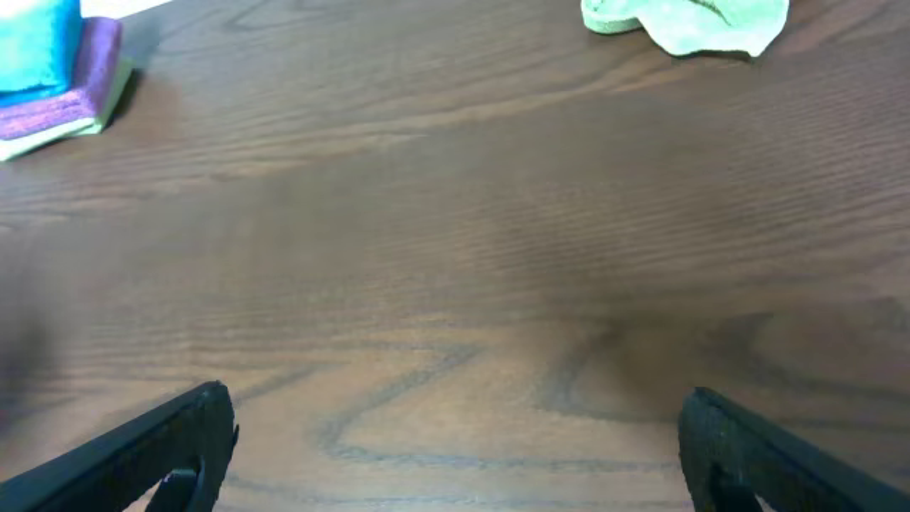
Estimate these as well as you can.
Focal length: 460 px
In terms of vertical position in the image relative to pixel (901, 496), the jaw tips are further up.
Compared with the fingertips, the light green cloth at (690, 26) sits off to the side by 16.7 cm to the right.
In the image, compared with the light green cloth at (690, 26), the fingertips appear lower.
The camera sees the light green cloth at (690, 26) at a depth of 32.3 cm.
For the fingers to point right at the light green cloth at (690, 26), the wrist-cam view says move up.
